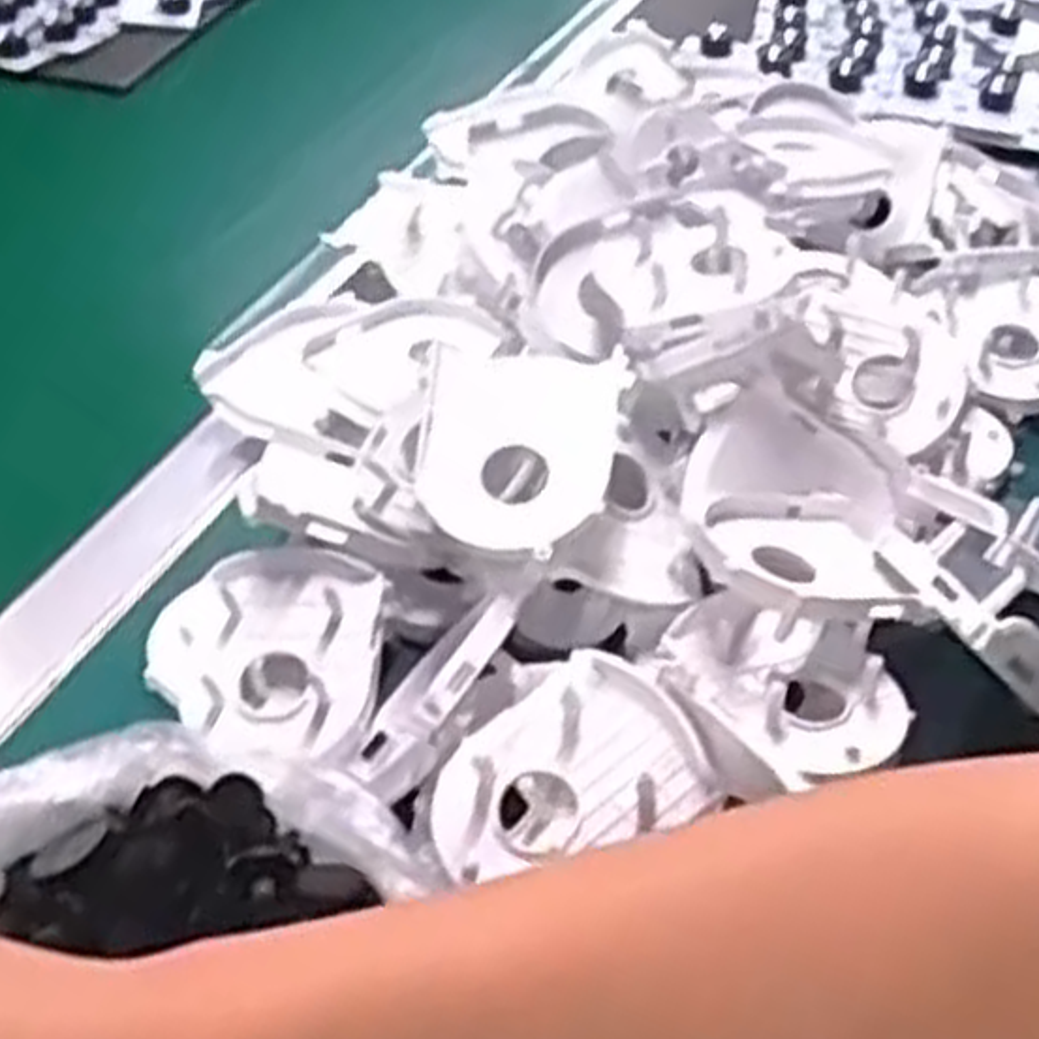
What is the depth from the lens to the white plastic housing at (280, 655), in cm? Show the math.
Opposite edges: (145, 652), (383, 652)
Real span across the line of sight ≈ 8.3 cm
Span in pixels = 383 - 145 = 238 px
Focal length ≈ 1480 px
Depth = focal length * real span / span in pixels = 1480 * 8.3 / 238 = 51.6 cm
